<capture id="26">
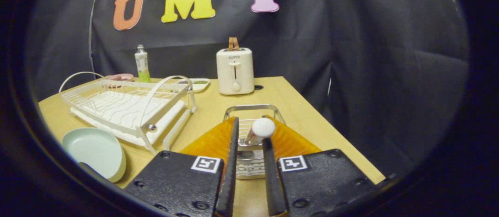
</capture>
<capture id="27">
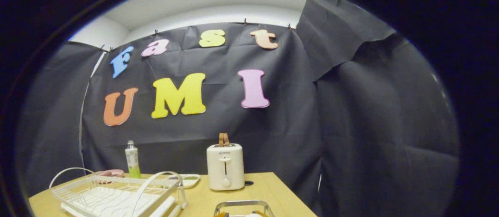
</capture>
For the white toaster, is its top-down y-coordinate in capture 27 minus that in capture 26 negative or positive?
positive

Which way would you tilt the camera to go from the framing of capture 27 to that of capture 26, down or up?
down

